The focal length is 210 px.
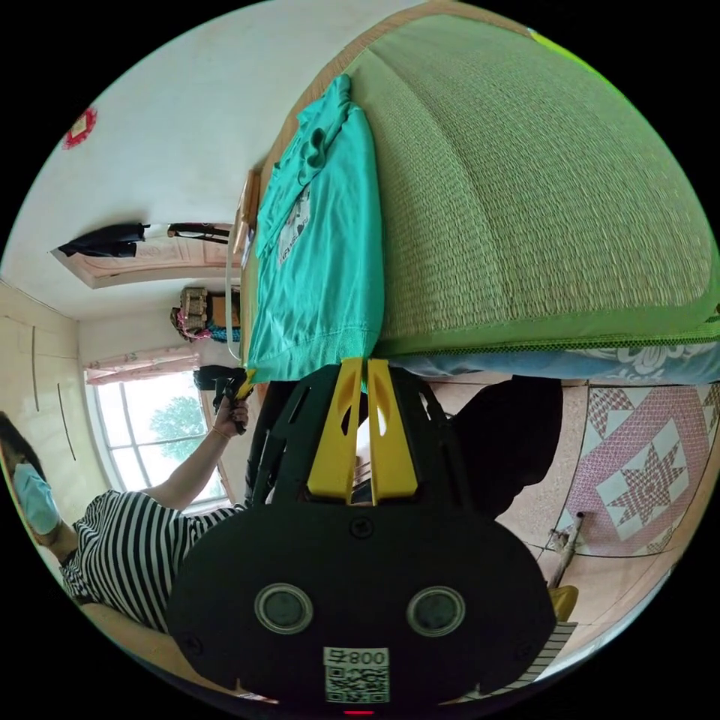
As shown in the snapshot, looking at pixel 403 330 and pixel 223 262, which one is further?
pixel 223 262

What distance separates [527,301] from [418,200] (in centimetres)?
15.0

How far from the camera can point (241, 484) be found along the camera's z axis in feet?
10.27

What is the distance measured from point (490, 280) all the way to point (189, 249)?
2503 mm

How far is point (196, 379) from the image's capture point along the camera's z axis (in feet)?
9.18

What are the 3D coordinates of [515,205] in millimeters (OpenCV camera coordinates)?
(115, -120, 103)

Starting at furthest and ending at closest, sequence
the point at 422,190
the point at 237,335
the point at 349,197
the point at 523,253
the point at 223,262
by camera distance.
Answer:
the point at 237,335, the point at 223,262, the point at 349,197, the point at 422,190, the point at 523,253

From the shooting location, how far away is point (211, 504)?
303.9 cm

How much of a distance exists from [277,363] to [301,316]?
179 millimetres

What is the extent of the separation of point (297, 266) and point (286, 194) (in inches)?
10.29

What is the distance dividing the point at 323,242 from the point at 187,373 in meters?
3.82

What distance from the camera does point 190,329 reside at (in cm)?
213.9

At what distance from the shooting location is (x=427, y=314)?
0.19 meters

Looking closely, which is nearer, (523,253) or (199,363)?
(523,253)

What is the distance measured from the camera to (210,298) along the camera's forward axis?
2348mm

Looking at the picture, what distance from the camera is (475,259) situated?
14.4cm

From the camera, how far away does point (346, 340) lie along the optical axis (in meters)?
0.27

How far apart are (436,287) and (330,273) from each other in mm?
179

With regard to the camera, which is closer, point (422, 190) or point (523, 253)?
point (523, 253)

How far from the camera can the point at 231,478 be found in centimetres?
306.5

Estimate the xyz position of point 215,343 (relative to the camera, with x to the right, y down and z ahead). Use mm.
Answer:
(-2398, -380, 2970)

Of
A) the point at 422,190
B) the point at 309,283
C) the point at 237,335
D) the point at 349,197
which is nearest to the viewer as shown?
the point at 422,190

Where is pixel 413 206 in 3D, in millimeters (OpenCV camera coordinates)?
(55, -169, 181)
